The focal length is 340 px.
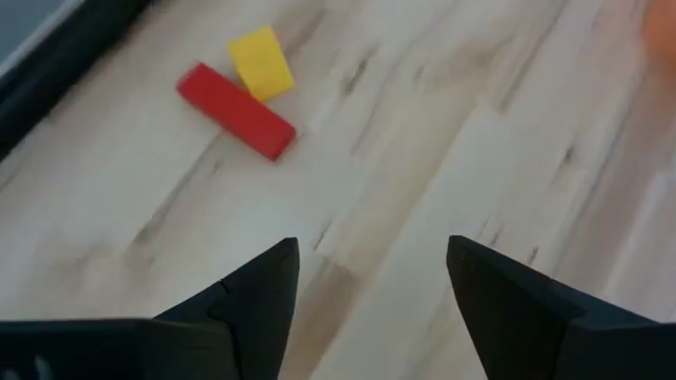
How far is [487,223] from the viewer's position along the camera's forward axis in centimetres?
22.2

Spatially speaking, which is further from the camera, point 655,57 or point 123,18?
point 655,57

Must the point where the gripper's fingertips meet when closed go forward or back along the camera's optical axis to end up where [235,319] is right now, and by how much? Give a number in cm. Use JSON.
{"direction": "back", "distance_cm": 4.9}

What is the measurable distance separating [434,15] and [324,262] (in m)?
0.197

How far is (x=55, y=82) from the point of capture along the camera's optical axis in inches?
8.35

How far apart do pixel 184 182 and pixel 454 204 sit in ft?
0.569

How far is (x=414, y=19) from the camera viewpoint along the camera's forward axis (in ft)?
0.825

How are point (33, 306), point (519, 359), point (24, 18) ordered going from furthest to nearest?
point (24, 18) > point (33, 306) > point (519, 359)

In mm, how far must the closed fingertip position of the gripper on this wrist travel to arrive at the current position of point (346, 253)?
104

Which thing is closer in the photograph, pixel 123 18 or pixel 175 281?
pixel 175 281

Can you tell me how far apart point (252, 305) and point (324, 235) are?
0.146 metres

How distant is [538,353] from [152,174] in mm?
220

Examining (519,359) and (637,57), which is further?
(637,57)

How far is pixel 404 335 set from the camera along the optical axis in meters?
0.204

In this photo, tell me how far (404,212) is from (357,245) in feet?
0.120

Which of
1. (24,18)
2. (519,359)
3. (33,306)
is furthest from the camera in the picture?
(24,18)

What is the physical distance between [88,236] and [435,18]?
276mm

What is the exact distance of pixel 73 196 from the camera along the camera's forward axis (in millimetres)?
207

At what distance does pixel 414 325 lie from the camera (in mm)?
205

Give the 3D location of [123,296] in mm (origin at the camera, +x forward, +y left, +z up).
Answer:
(197, 127, -60)

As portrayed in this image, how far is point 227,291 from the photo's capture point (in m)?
0.069

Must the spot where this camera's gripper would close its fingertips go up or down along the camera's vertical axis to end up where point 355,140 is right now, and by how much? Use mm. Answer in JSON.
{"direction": "up", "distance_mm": 54}

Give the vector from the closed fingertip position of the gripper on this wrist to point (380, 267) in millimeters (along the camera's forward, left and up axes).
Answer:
(102, -14, -27)

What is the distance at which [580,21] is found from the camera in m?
0.262

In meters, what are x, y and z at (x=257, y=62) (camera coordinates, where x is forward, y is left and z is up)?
(0.215, 0.053, 0.083)

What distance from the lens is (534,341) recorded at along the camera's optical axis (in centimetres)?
6.5

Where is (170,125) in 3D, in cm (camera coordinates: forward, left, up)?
(22.1, 11.1, 4.5)
